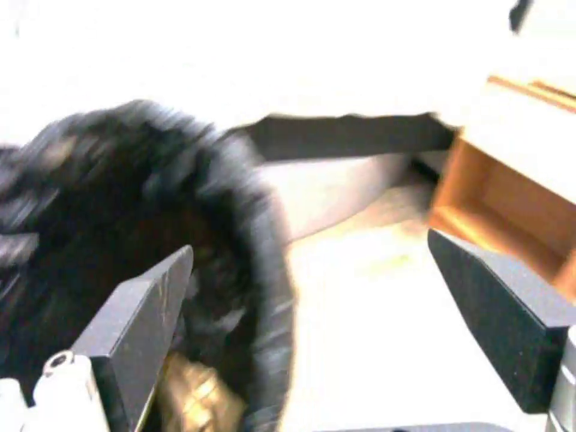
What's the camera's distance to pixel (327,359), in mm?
I'd estimate 625 mm.
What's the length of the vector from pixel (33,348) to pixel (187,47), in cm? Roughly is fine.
Roughly 37 cm.
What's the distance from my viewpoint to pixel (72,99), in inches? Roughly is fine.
Roughly 17 in.
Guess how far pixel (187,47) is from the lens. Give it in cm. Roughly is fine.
Looks like 48 cm.
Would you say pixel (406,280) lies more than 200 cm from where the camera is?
No.
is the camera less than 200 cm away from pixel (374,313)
Yes.
